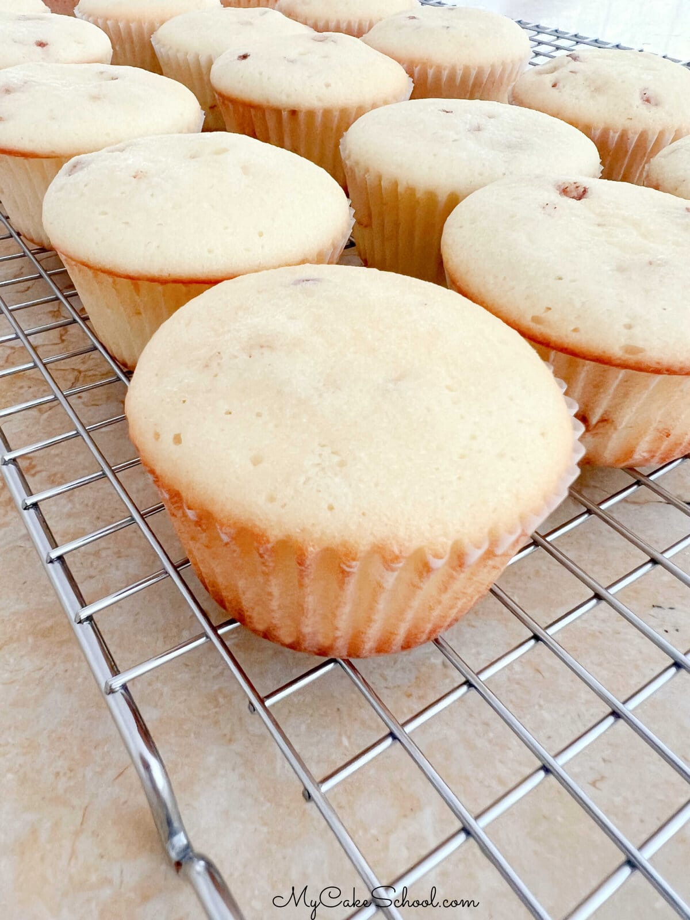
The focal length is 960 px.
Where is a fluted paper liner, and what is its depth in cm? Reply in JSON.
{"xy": [341, 579], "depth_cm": 15.0}
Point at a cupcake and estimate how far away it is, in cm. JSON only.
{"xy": [347, 453], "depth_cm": 14.7}
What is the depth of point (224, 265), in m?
0.20
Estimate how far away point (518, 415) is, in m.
0.16
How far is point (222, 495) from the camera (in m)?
0.15
